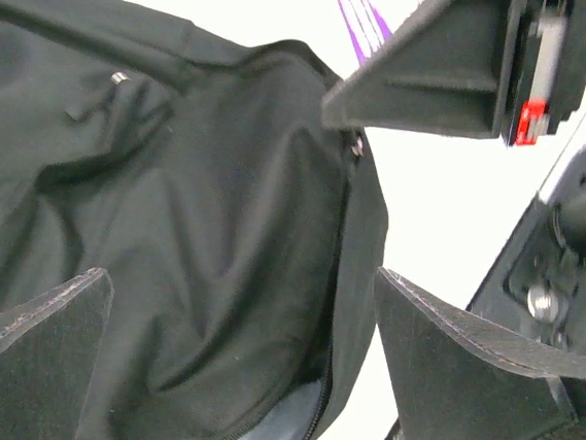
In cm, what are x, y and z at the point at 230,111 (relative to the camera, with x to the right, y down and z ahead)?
(-5.0, -8.4, 34.5)

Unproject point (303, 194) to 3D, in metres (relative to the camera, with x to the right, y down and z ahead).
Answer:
(0.007, -0.018, 0.318)

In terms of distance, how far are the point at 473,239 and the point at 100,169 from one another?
324 millimetres

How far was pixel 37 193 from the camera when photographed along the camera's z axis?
26.6cm

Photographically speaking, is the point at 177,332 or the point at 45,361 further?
the point at 177,332

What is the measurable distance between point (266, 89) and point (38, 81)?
162 mm

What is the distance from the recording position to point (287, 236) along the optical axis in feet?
1.004

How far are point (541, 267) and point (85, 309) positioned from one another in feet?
1.348

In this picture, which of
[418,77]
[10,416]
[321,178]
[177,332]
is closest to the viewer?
[10,416]

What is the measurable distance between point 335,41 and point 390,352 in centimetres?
38.6

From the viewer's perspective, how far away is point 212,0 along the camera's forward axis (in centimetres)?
42.9

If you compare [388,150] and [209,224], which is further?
[388,150]

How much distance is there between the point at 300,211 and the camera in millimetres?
314

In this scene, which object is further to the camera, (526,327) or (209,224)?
(526,327)

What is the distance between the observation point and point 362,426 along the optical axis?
33.7 cm

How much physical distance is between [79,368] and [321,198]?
22.5cm

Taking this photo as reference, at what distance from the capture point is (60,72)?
0.975 feet

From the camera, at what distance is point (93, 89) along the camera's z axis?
300 mm

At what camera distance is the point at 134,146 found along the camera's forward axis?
0.307 m

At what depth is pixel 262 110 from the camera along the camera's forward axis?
34.1 centimetres

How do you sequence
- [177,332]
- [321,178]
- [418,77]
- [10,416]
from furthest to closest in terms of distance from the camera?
[321,178] > [177,332] > [418,77] > [10,416]

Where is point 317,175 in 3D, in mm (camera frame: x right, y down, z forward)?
(17, -32, 326)

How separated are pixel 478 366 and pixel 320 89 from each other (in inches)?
11.64
